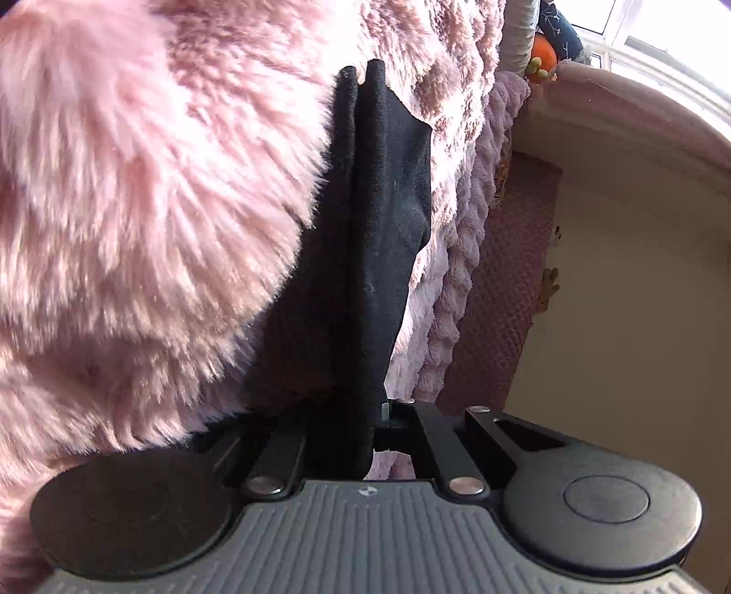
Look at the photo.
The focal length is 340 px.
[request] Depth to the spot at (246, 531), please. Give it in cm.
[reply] Approx. 4.8 centimeters
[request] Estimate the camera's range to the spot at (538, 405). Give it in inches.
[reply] Approx. 79.3 inches
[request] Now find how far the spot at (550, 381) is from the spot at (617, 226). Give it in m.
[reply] Approx. 1.162 meters
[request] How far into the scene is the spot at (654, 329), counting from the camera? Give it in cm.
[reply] Approx. 174.6 centimeters
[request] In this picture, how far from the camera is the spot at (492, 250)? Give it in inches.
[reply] Approx. 71.3 inches
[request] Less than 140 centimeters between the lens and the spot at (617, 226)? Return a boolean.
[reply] False
